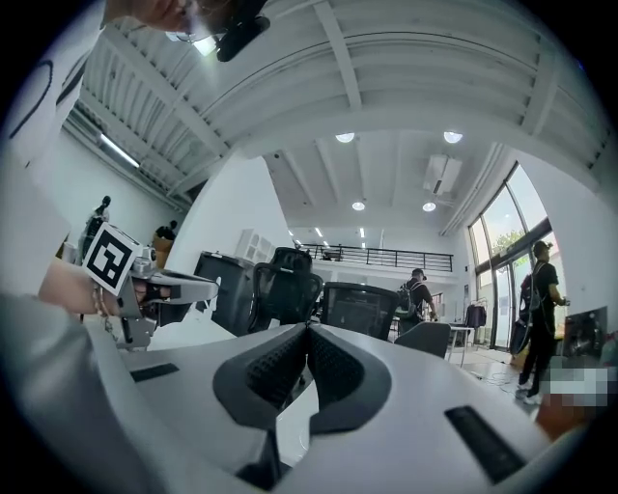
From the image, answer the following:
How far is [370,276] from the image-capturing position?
223.84 inches

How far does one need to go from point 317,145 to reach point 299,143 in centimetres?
372.9

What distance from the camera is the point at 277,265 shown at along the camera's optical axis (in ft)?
3.27

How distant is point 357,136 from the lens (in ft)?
12.24

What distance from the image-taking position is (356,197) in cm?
622.7

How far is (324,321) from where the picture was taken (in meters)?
0.95

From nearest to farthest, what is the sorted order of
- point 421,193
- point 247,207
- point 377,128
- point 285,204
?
point 377,128
point 247,207
point 421,193
point 285,204

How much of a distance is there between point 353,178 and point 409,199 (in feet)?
8.54

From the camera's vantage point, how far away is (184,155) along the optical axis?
1.91 meters

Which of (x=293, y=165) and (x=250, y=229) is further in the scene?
(x=293, y=165)

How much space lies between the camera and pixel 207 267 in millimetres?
1261

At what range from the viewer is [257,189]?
275.9 centimetres

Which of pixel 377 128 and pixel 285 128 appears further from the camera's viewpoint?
pixel 285 128

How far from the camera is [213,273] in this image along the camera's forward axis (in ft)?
4.06

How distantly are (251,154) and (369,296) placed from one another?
6.637ft

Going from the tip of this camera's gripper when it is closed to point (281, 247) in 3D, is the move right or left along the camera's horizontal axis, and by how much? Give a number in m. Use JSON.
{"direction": "left", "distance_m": 0.197}

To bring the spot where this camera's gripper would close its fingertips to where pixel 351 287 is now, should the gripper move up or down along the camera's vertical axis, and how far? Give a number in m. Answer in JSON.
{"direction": "down", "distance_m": 0.185}

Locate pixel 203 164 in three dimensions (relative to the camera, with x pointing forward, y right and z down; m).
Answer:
(1.965, -1.811, -1.440)

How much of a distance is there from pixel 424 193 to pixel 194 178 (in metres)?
7.34

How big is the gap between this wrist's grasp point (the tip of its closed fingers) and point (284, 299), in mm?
975

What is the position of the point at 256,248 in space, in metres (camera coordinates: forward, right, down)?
(2.864, -1.073, -0.001)

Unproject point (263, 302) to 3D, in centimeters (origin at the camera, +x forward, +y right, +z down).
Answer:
(102.0, -34.2, 40.2)

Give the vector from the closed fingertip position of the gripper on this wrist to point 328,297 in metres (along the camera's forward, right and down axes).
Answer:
(0.828, 0.137, 0.274)

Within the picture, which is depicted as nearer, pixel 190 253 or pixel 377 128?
pixel 377 128

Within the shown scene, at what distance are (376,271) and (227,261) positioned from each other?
5.65 m

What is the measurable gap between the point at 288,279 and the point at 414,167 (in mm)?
5755

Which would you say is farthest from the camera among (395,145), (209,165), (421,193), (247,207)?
(421,193)
